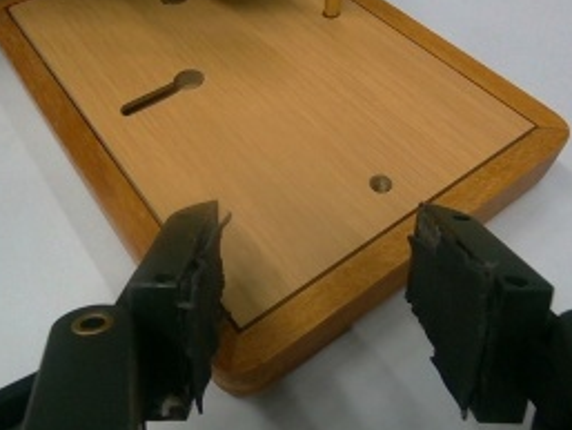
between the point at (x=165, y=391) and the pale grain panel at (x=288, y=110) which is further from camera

The pale grain panel at (x=288, y=110)

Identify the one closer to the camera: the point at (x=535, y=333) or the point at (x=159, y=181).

The point at (x=535, y=333)

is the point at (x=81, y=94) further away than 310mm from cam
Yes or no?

No

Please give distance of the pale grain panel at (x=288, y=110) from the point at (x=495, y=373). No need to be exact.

95mm

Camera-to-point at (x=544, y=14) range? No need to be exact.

206mm

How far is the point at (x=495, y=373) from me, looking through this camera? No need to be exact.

72mm

